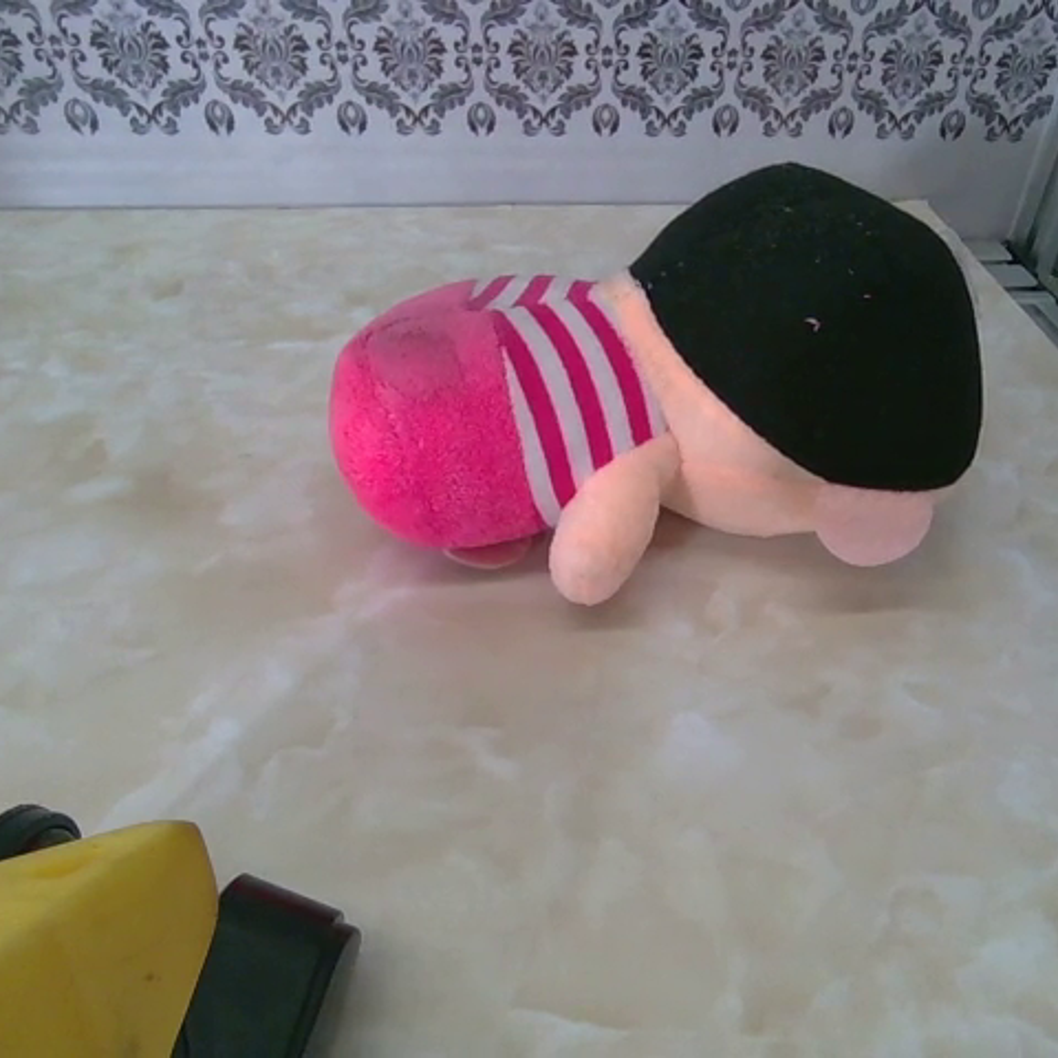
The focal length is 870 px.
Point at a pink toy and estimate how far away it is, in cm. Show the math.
Location: (774, 375)
Endpoints: (330, 433), (977, 344)
Span in pixels = sqrt((977 - 330)**2 + (433 - 344)**2) = 653 px
True span ~ 16.9 cm
Distance = focal length * true span / span in pixels = 870 * 16.9 / 653 = 22.5 cm
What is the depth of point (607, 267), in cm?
39.5
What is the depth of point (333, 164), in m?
0.417
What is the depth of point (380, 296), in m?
0.365
